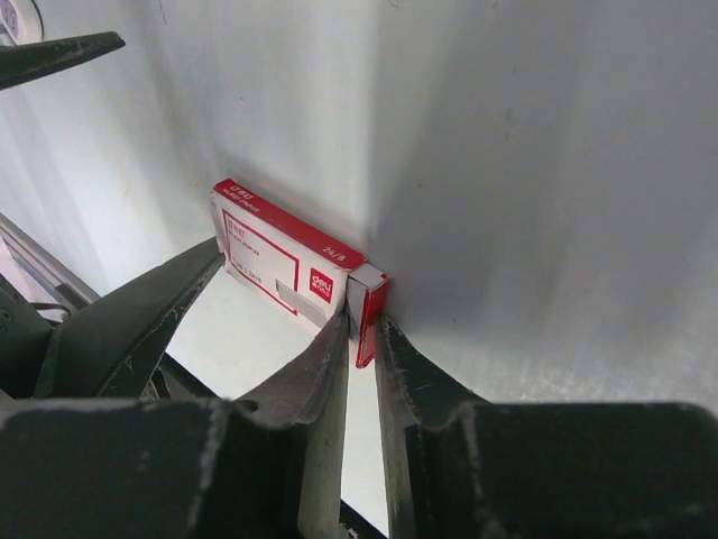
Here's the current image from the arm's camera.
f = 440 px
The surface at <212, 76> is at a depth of 0.149 metres.
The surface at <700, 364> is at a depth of 0.086 metres.
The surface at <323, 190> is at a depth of 0.136 metres.
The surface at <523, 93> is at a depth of 0.086 metres.
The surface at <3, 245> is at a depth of 0.581 metres.
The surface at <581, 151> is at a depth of 0.083 metres.
